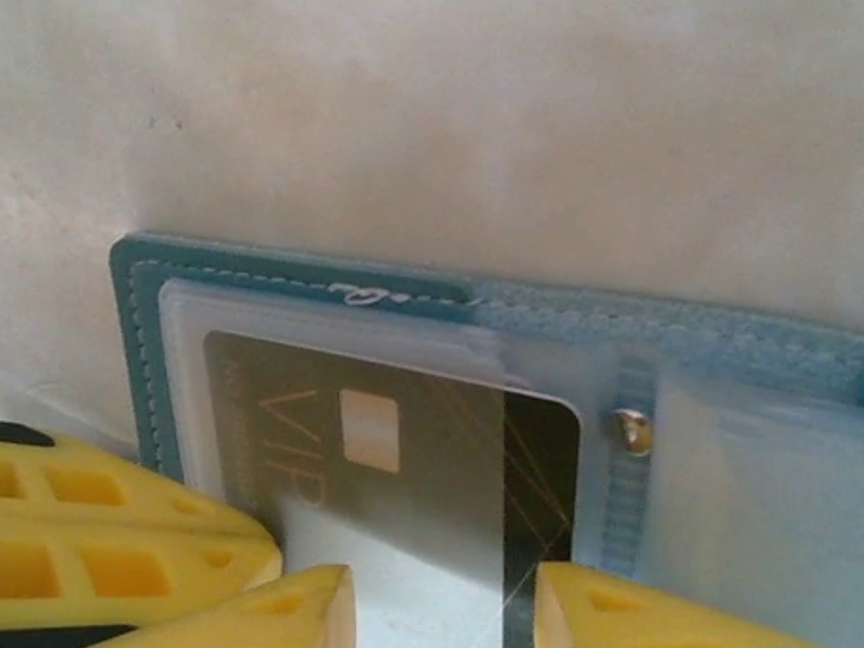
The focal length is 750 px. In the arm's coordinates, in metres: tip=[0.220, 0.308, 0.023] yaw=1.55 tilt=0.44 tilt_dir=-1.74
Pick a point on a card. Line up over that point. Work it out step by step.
Card: at (376, 425)
Spot straight below the gripper: (477, 549)
Error right in the picture ~ -0.015 m
Error up in the picture ~ 0.016 m
Picture right, in the arm's axes = (cos(yaw), sin(yaw)) = (cos(1.55), sin(1.55)) = (0.021, 1.000)
Picture up, in the arm's axes = (-sin(yaw), cos(yaw)) = (-1.000, 0.021)
Move = error right * picture right + error up * picture up = -0.015 * (0.021, 1.000) + 0.016 * (-1.000, 0.021) = (-0.016, -0.015) m
New position = tip + move = (0.220, 0.308) + (-0.016, -0.015) = (0.204, 0.293) m
Length of the move = sqrt((-0.016)**2 + (-0.015)**2) = 0.022 m
Lined up before moving (within 0.02 m)? 0.022 >= 0.02, so no
